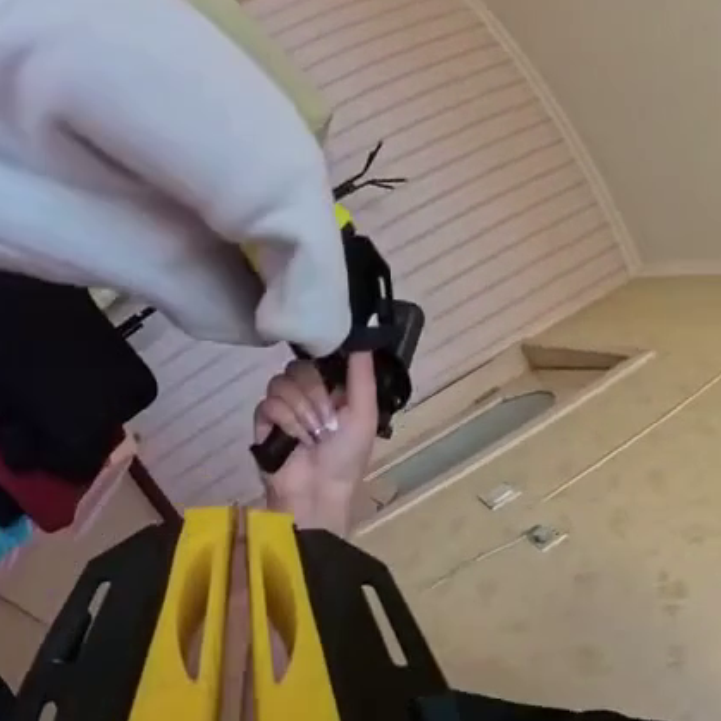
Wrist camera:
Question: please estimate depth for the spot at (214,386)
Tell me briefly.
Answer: About 6.9 feet.

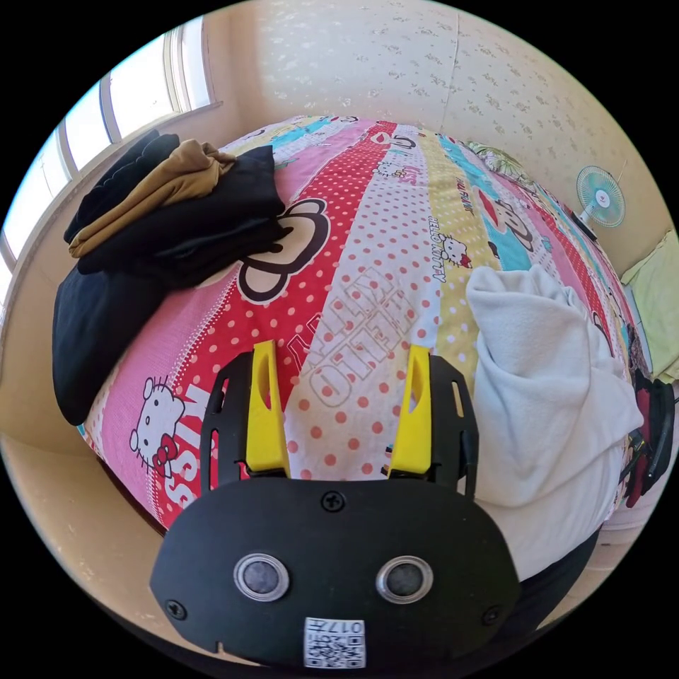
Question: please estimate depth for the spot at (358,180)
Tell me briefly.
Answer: About 0.9 feet.

